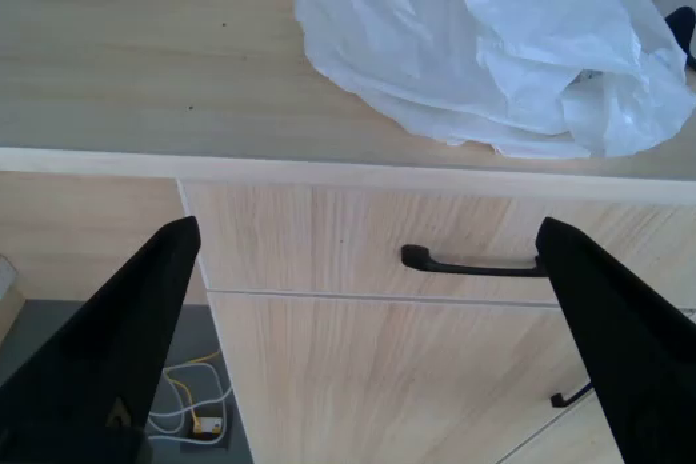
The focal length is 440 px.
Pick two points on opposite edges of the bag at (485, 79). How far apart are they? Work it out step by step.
Real size ≈ 24.8 cm
Endpoints: (328, 79), (685, 79)
Apparent size = 685 - 328 = 357 px
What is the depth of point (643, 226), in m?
0.33
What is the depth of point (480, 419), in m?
0.62
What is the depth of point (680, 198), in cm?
30.2
